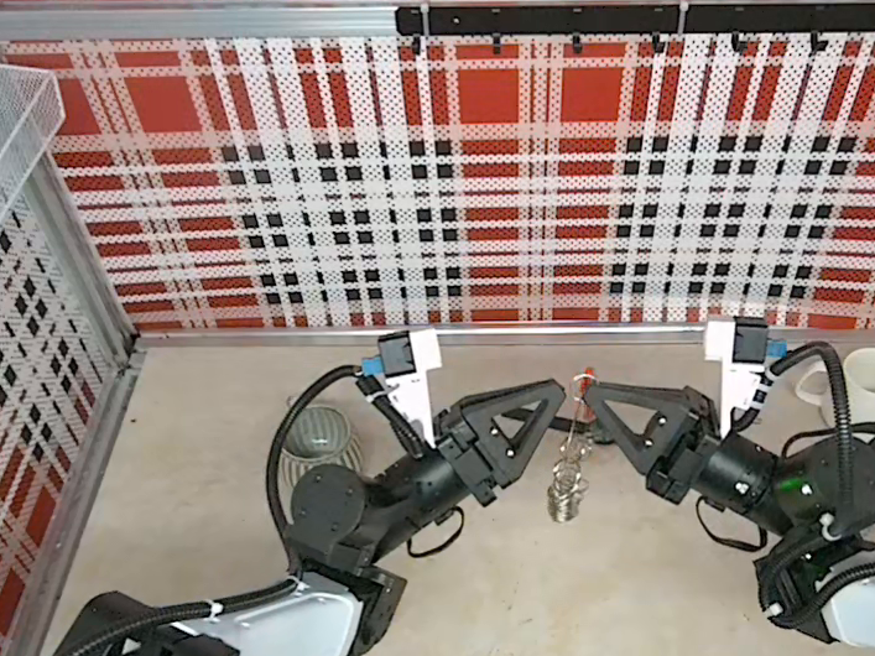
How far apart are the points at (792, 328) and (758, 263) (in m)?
0.119
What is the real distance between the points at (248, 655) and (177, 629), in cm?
4.7
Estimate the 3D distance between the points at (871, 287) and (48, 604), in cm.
110.2
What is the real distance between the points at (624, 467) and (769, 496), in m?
0.114
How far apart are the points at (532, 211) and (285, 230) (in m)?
0.321
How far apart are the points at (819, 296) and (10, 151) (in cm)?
99.0
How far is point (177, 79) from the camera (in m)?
0.989
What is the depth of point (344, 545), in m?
0.648
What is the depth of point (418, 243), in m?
1.199
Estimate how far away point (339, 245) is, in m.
1.196
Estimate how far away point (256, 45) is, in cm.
97.1
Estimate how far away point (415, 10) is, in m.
0.902
